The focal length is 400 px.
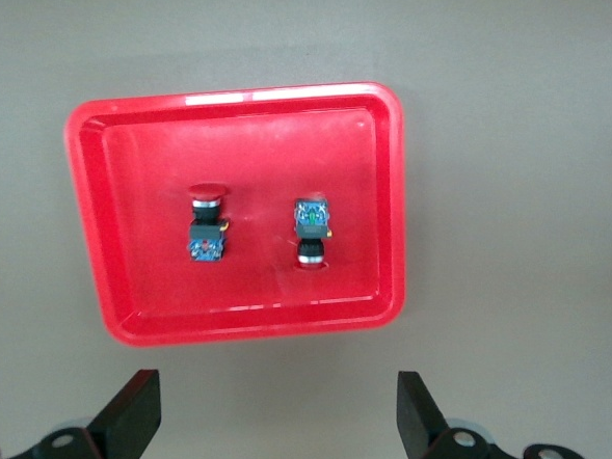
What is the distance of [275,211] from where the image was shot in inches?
17.49

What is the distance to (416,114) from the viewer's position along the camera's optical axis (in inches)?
16.74

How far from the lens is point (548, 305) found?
0.489m

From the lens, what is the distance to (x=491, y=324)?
49.1 centimetres

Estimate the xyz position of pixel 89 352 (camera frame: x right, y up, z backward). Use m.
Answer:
(-0.255, -0.146, -0.472)

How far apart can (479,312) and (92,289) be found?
17.87 inches

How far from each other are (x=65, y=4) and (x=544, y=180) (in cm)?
52.9

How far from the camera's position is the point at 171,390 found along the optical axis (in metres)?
0.490

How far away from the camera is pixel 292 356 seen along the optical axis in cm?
48.7

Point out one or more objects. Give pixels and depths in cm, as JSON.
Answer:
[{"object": "red tray", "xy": [136, 182], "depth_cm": 42.8}]

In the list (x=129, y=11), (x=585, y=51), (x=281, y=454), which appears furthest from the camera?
(x=281, y=454)

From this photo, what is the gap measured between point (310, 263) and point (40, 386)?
362 millimetres

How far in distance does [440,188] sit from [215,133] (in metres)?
0.251

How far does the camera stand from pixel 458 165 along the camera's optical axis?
441 mm

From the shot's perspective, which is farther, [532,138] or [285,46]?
[532,138]

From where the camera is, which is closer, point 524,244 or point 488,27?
point 488,27

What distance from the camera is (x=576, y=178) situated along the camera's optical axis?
45.1 centimetres

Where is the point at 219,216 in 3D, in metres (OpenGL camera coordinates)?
(-0.094, 0.014, -0.442)
